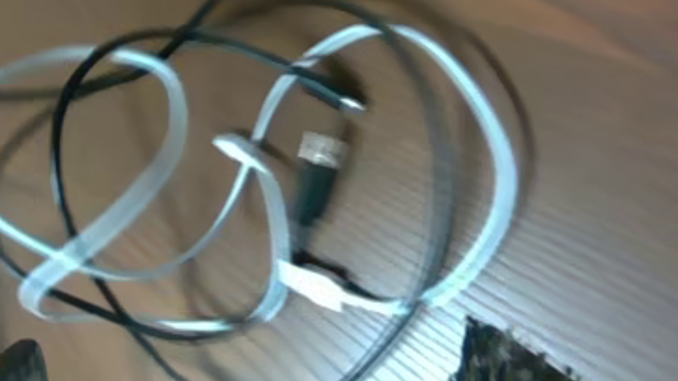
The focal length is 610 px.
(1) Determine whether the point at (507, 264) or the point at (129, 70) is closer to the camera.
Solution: point at (507, 264)
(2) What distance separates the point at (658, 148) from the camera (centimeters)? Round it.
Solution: 20
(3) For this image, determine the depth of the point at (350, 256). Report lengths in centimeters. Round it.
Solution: 26
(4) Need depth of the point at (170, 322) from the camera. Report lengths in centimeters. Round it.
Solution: 31
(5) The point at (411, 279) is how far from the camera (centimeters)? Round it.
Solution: 24
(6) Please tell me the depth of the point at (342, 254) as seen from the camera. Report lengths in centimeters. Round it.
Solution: 26
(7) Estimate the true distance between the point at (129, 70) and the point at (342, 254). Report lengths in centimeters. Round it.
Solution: 17
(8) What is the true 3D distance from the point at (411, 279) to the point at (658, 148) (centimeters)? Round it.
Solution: 9
